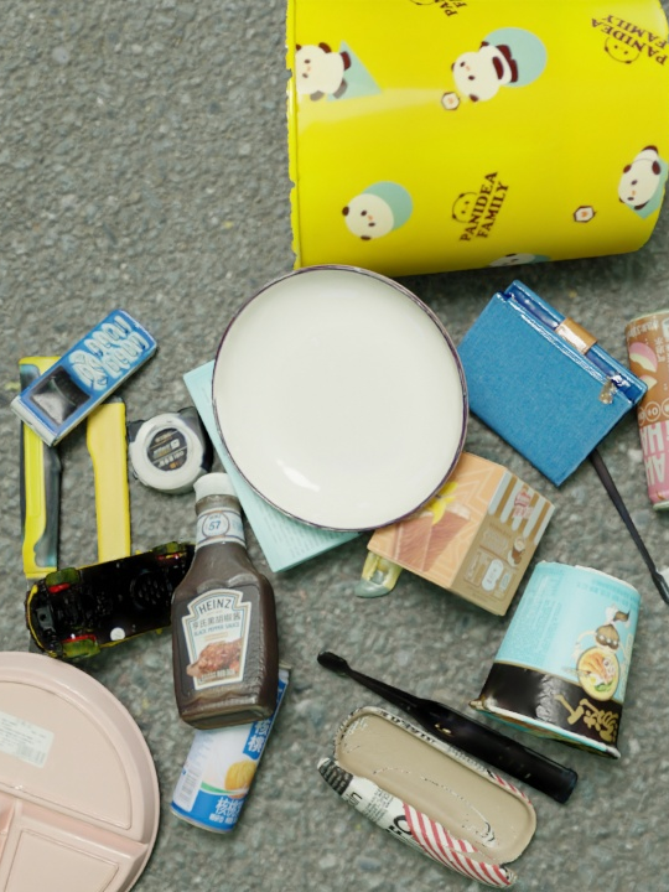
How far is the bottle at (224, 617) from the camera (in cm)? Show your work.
Endpoints: (218, 473), (227, 727)
Physical size: about 19.4 cm
Apparent size = sqrt((227 - 218)^2 + (727 - 473)^2) = 254 px
Focal length: about 1140 px
Distance from the camera = focal length * physical size / apparent size = 1140 * 19.4 / 254 = 87.1 cm
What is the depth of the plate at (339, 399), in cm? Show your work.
Endpoints: (339, 265), (339, 531)
Physical size: about 19.1 cm
Apparent size = 531 - 265 = 266 px
Distance from the camera = focal length * physical size / apparent size = 1140 * 19.1 / 266 = 81.9 cm
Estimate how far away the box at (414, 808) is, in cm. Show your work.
Endpoints: (336, 736), (526, 848)
Physical size: about 16.5 cm
Apparent size = sqrt((526 - 336)^2 + (848 - 736)^2) = 221 px
Distance from the camera = focal length * physical size / apparent size = 1140 * 16.5 / 221 = 85.1 cm
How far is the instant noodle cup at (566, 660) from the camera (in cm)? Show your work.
Endpoints: (596, 569), (543, 737)
Physical size: about 12.8 cm
Apparent size = sqrt((596 - 543)^2 + (737 - 569)^2) = 176 px
Distance from the camera = focal length * physical size / apparent size = 1140 * 12.8 / 176 = 82.9 cm
